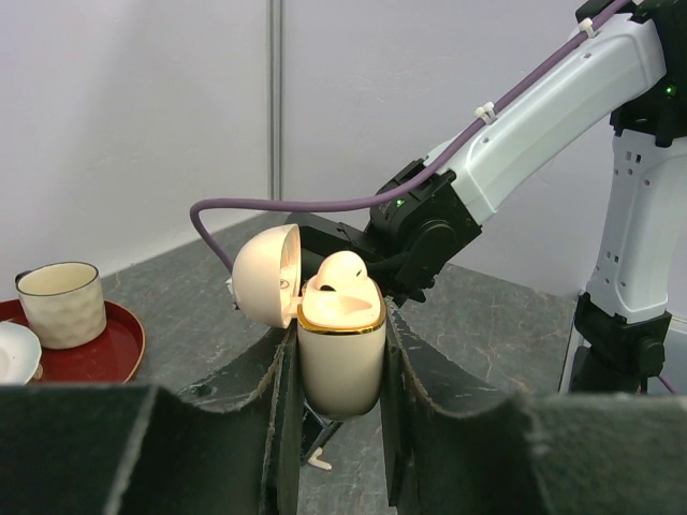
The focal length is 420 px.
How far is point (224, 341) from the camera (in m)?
0.582
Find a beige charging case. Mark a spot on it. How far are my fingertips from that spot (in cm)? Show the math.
Where the fingertips would meet: at (344, 312), depth ≈ 14.9 cm
Beige charging case: at (339, 311), depth ≈ 10.8 cm
Ahead = object depth - fingertip depth = 10.8 - 14.9 = -4.1 cm
Right of the fingertips ≈ -0.1 cm
Down from the fingertips ≈ -0.5 cm
Total distance = √(ahead² + right² + down²) = √((-4.1)² + (-0.1)² + (-0.5)²) = 4.1 cm
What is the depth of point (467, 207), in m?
0.317
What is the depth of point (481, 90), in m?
0.748
